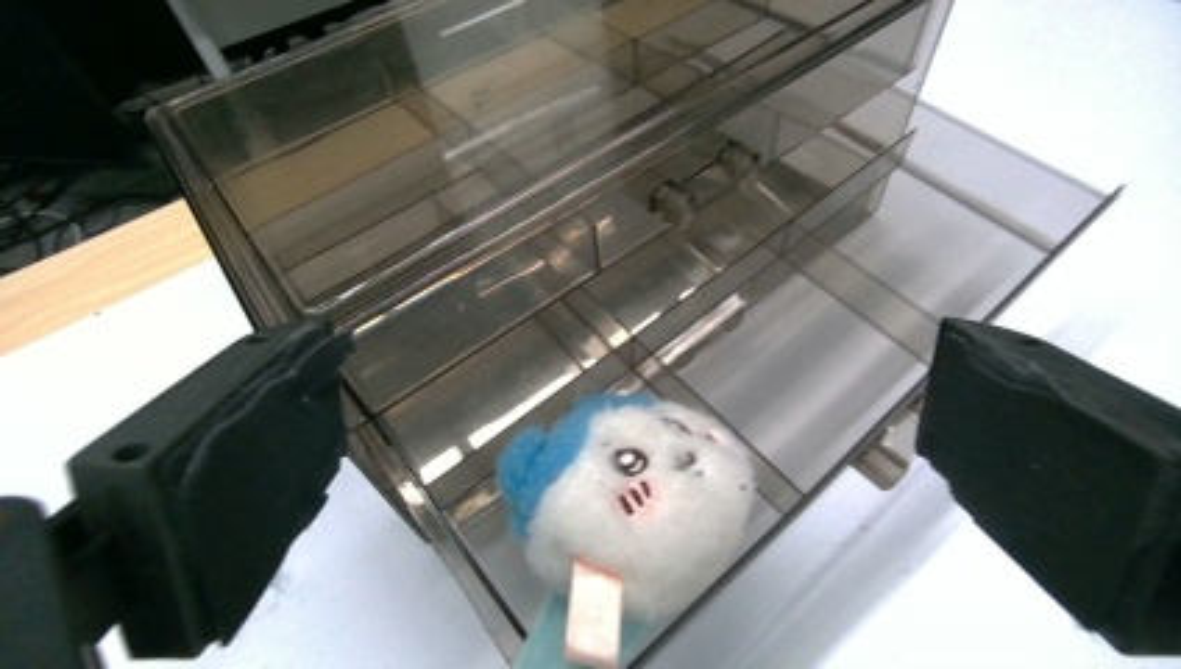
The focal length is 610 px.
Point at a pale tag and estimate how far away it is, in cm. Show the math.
Position in the image: (597, 586)
Edges: (568, 612), (621, 617)
Apparent size = sqrt((621 - 568)**2 + (617 - 612)**2) = 53 px
Actual size ~ 1.0 cm
Depth = focal length * actual size / apparent size = 610 * 1.0 / 53 = 11.5 cm
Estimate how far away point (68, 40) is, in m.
1.161
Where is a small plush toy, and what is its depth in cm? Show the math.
Position in the image: (625, 483)
Edges: (617, 395), (643, 634)
Apparent size = sqrt((643 - 617)**2 + (634 - 395)**2) = 240 px
Actual size ~ 5.3 cm
Depth = focal length * actual size / apparent size = 610 * 5.3 / 240 = 13.5 cm
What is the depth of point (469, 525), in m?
0.199
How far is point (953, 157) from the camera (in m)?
0.215
